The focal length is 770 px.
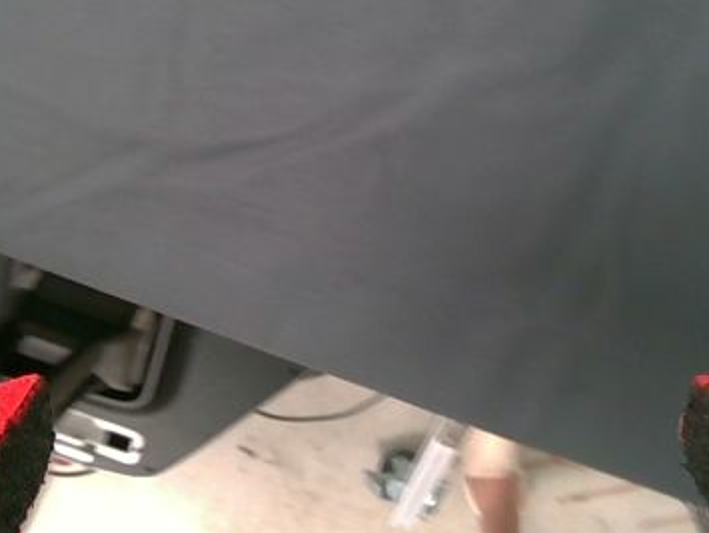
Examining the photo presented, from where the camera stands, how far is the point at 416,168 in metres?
0.240

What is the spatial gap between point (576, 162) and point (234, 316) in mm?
121

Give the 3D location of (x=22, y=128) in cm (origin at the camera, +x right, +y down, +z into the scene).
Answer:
(-10.7, -4.4, 23.8)

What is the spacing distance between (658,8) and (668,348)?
0.109 metres

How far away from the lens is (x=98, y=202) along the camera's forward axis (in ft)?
0.805

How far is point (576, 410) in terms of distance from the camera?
268 millimetres

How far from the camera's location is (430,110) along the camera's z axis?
233mm

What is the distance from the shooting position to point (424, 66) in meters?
0.229

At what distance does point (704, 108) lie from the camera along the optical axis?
23.1cm

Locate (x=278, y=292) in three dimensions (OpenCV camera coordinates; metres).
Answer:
(-0.025, 0.008, 0.256)

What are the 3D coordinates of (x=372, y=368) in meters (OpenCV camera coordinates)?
(0.006, 0.034, 0.266)

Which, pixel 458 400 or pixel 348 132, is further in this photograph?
pixel 458 400

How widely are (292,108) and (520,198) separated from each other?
0.251 feet

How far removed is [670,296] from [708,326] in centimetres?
1.7

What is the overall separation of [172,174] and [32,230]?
0.053 metres

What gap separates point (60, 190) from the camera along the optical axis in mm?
244

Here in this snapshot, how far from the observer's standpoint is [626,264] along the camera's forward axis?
0.250 m

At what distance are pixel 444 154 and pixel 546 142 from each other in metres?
0.031

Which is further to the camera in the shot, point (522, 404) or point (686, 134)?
point (522, 404)

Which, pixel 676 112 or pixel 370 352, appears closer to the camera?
pixel 676 112

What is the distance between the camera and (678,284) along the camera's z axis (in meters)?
0.251
